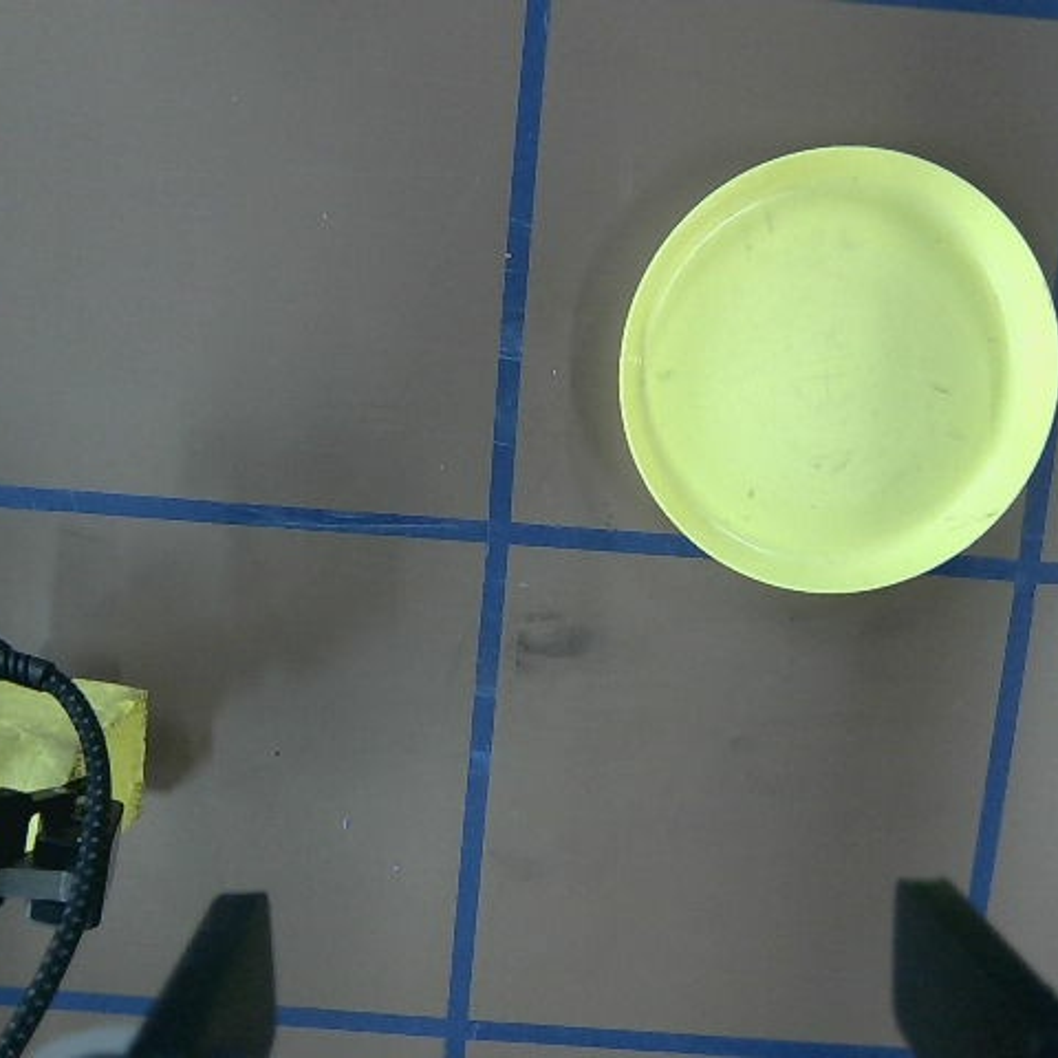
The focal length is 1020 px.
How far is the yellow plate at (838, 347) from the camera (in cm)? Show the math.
Real span ~ 18.6 cm
Opposite edges: (839, 148), (839, 591)
Span in pixels = 591 - 148 = 443 px
Distance from the camera = focal length * real span / span in pixels = 1020 * 18.6 / 443 = 42.8 cm
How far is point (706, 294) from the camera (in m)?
0.437
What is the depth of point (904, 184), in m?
0.423
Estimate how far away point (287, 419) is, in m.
0.448
